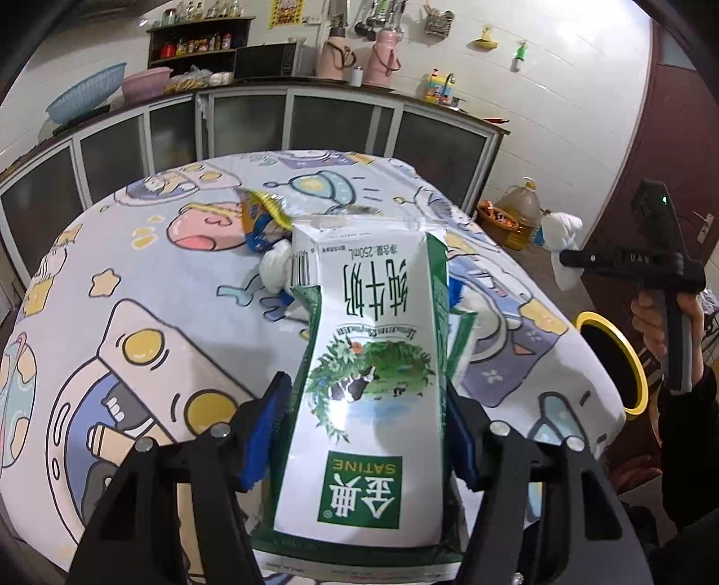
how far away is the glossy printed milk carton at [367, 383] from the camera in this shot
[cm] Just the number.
9.4

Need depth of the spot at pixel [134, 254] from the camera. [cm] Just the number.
27.6

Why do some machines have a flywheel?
A flywheel stores rotational energy, which helps keep the machine's speed steady.

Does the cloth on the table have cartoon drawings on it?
Yes, the cloth is covered in cartoon drawings.

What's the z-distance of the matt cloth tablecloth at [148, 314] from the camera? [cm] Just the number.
22.6

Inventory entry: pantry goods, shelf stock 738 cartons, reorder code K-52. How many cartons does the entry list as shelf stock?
The entry lists 738 cartons as shelf stock.

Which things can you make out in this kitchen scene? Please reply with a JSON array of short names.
["milk carton", "table with cartoon tablecloth", "gripper jaws", "hand holding a black gripper device", "pink thermos flasks", "blue plastic basket", "pink basin", "microwave", "wall shelf with jars and bottles", "cooking utensils", "bottle of yellow oil", "cabinets", "door"]

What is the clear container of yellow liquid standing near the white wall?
A large bottle of cooking oil

